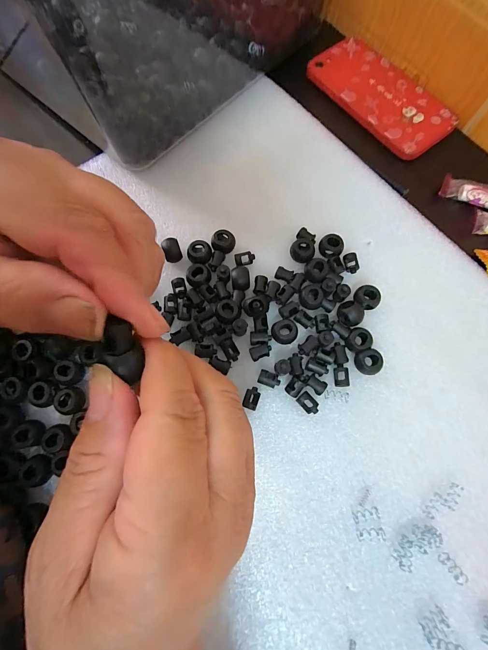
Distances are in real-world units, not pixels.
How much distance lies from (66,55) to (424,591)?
415 mm

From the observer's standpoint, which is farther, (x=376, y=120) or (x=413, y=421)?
(x=376, y=120)

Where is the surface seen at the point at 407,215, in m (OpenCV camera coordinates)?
(0.132, -0.088, 0.244)

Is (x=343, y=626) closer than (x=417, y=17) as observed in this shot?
Yes

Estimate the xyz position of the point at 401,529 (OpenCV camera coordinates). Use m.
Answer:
(0.094, 0.123, 0.181)

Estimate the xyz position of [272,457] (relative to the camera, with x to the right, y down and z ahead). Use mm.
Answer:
(19, 85, 194)

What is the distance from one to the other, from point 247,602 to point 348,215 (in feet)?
0.883

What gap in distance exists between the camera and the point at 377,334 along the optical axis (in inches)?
8.55

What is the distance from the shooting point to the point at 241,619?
0.170 meters

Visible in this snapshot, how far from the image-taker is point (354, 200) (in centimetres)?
24.4

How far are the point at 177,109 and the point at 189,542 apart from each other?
0.912 ft

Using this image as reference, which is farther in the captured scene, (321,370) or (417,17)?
(417,17)

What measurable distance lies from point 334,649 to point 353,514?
2.67 inches

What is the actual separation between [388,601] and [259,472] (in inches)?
3.93

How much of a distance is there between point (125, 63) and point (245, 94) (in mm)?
104

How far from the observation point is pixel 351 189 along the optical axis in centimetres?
24.7

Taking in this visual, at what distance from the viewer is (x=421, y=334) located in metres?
0.220

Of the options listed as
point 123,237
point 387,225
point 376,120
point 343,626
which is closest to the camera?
point 123,237

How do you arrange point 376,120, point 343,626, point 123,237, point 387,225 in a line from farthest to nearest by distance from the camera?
point 376,120
point 387,225
point 343,626
point 123,237

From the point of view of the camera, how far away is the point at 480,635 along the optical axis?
166 mm

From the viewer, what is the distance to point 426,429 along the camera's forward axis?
7.97 inches

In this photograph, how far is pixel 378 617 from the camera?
0.171m

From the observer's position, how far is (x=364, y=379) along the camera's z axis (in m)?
0.208
